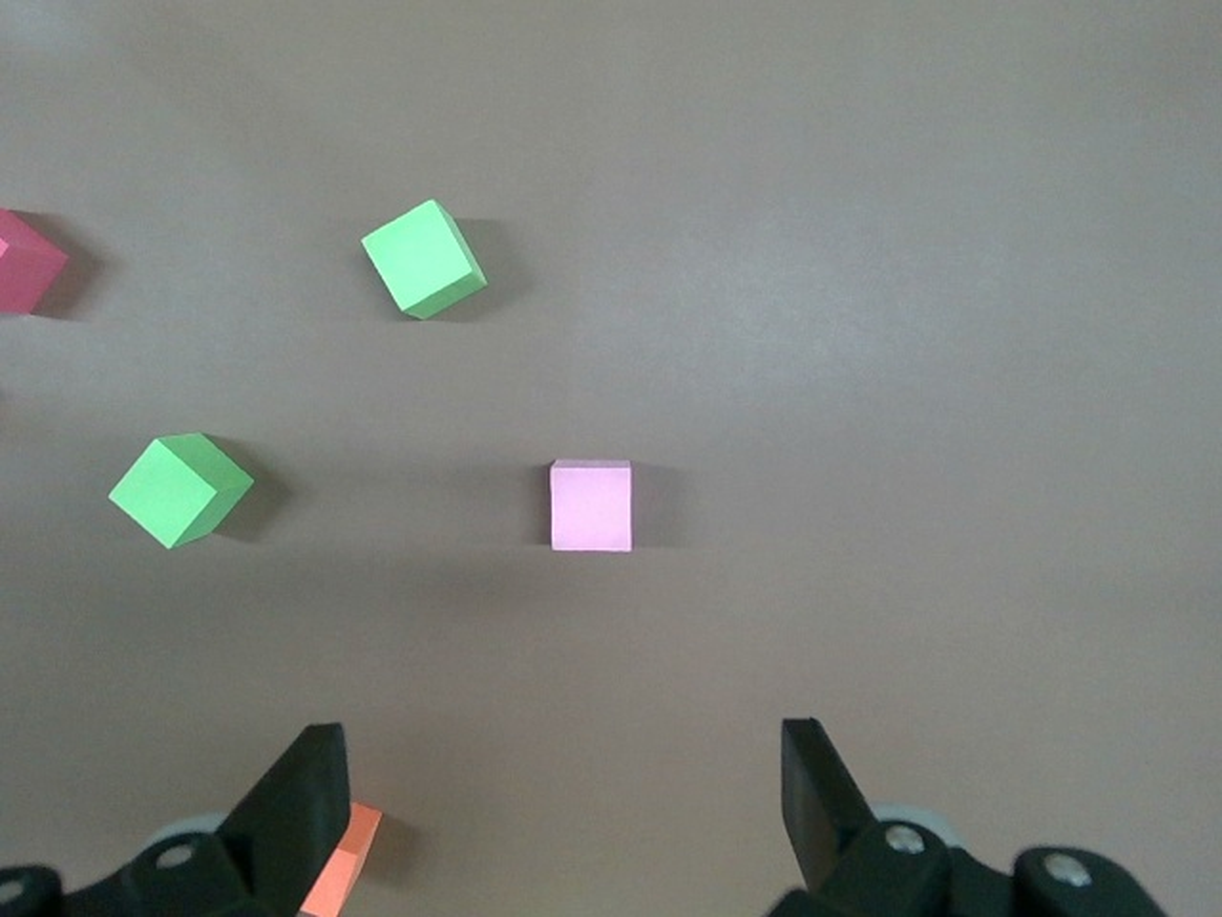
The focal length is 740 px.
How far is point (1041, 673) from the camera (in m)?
0.619
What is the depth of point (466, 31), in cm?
56.9
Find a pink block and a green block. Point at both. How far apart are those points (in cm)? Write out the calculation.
Pink block: pixel (592, 491), depth ≈ 54.7 cm
Green block: pixel (422, 256), depth ≈ 53.3 cm
Offset across the image ≈ 21.0 cm
Depth offset = 54.7 - 53.3 = 1.4 cm
Distance = √(offset across the image² + depth offset²) = √(21.0² + 1.4²) = 21.0 cm
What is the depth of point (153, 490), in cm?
55.3
